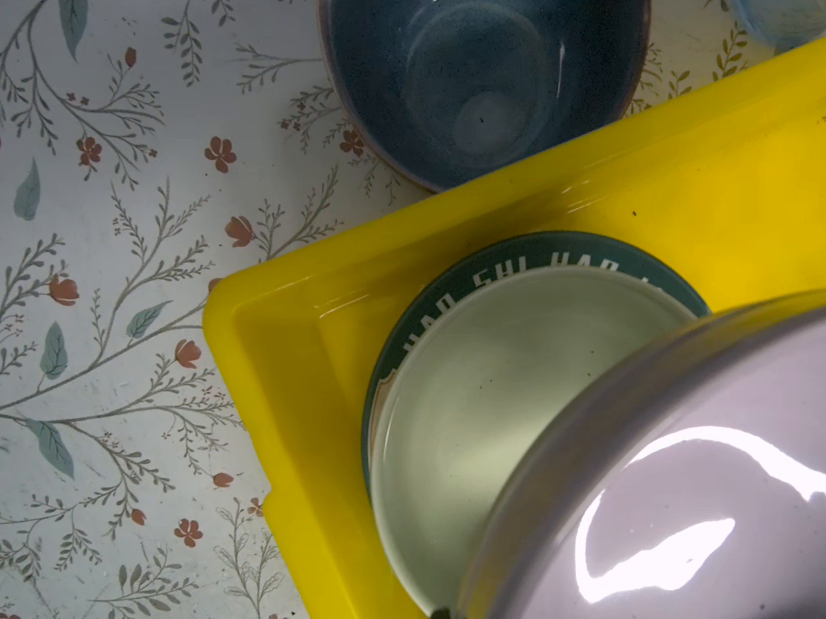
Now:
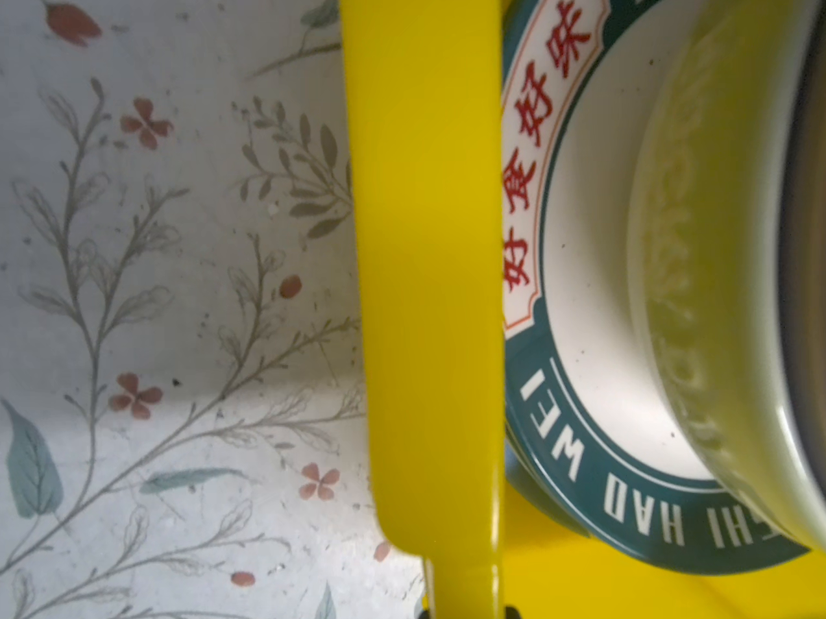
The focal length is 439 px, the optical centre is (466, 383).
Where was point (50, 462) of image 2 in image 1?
out of view
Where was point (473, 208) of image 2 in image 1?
out of view
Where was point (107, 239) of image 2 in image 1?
[252, 559]
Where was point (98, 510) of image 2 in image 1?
out of view
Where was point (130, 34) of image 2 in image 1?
[244, 474]
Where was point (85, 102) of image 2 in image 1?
[233, 507]
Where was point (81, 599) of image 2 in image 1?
out of view
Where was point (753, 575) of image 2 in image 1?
out of view
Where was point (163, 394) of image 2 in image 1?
out of view
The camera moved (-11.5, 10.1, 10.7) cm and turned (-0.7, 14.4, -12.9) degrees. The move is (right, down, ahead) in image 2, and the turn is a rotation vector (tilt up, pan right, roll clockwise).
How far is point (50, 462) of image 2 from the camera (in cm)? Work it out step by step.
Same point in image 1: out of view, so can't triangulate
Depth ≈ 13.6 cm
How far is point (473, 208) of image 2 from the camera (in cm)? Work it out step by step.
Same point in image 1: out of view, so can't triangulate
Depth ≈ 5.8 cm
